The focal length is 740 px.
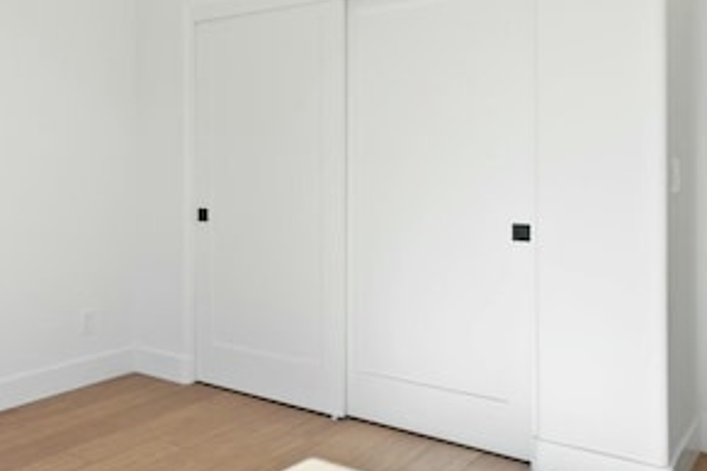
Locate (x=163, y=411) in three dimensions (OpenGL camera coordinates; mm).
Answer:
(-972, -893, -3739)

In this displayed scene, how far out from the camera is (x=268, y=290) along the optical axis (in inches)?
156

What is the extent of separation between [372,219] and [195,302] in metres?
1.22

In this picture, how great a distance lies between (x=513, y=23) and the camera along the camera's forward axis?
3251 mm

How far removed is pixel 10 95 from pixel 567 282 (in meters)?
2.72

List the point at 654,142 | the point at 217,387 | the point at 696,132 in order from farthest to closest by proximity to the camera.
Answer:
the point at 217,387 > the point at 696,132 > the point at 654,142

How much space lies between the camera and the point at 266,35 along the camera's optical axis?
3.84 meters

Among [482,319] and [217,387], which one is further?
[217,387]

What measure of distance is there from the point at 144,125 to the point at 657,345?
2.83 meters

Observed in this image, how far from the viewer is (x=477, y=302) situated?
3444 mm

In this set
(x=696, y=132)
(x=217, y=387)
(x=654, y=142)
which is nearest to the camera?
(x=654, y=142)

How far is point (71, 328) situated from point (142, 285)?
53 cm

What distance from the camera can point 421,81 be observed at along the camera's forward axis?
348 centimetres

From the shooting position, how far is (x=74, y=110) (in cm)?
388

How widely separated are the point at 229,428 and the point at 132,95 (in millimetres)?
2019

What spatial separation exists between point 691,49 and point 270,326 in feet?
7.47

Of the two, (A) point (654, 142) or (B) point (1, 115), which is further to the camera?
(B) point (1, 115)

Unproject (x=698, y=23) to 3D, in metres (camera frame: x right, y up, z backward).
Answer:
(1.40, 0.91, -3.42)

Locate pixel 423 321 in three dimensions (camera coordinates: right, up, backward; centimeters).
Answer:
(29, -38, -357)

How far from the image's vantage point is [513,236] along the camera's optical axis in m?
3.34

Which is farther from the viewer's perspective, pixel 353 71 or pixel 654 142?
pixel 353 71

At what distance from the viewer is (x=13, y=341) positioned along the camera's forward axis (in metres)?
3.63

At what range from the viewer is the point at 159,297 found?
4.29m
